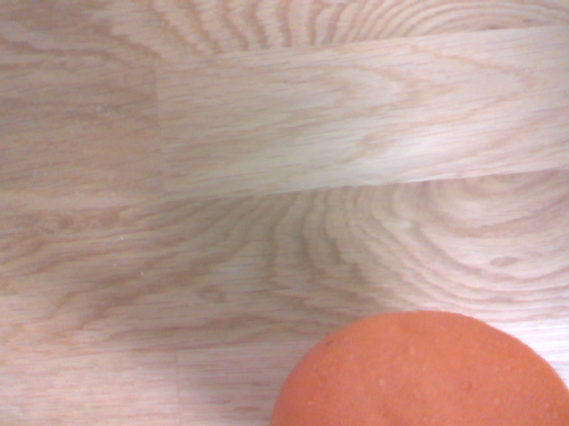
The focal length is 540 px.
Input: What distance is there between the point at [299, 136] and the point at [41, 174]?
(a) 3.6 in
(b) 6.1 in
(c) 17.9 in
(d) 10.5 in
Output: a
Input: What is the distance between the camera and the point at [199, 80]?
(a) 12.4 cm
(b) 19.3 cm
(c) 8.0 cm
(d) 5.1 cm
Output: b
